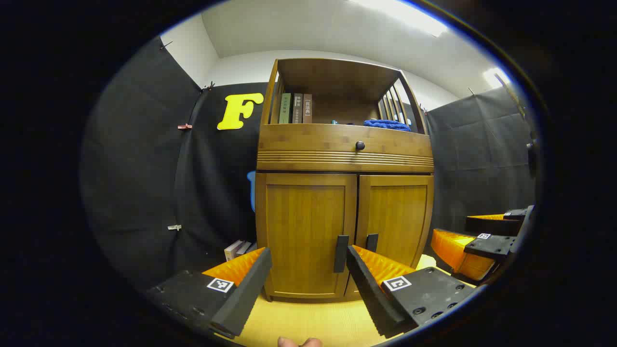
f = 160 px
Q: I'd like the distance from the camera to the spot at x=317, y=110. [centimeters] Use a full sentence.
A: The photo places the spot at x=317, y=110 at a depth of 83.9 centimetres.
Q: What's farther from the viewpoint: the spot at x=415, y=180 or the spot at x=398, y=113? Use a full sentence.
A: Of the spot at x=415, y=180 and the spot at x=398, y=113, the camera is farther from the spot at x=398, y=113.
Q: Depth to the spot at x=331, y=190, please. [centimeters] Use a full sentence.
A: As far as I can tell, the spot at x=331, y=190 is 41.3 centimetres from the camera.
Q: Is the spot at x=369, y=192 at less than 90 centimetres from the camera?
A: Yes
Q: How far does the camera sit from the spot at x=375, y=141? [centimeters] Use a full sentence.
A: As far as I can tell, the spot at x=375, y=141 is 41.1 centimetres from the camera.
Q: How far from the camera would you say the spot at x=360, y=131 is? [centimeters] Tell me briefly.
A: The spot at x=360, y=131 sits 41.8 centimetres from the camera.
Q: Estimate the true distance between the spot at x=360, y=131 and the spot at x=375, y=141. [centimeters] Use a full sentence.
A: Between the spot at x=360, y=131 and the spot at x=375, y=141, the distance is 5.4 centimetres.
